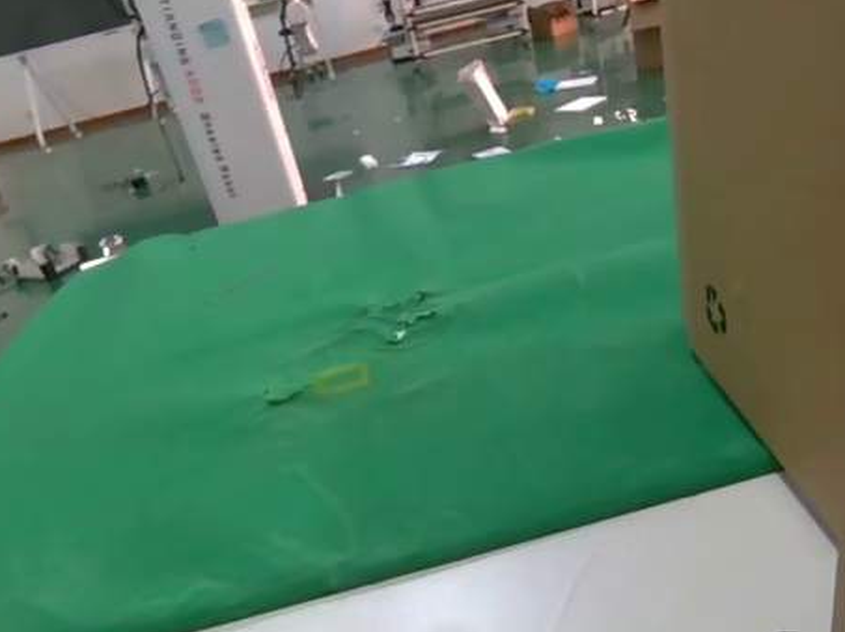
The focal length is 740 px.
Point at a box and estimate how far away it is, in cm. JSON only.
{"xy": [554, 21], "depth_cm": 585.9}
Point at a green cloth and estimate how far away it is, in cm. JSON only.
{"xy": [263, 414], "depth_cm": 44.5}
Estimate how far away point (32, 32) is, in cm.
562.3
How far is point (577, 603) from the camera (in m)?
0.28
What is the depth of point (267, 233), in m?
0.76
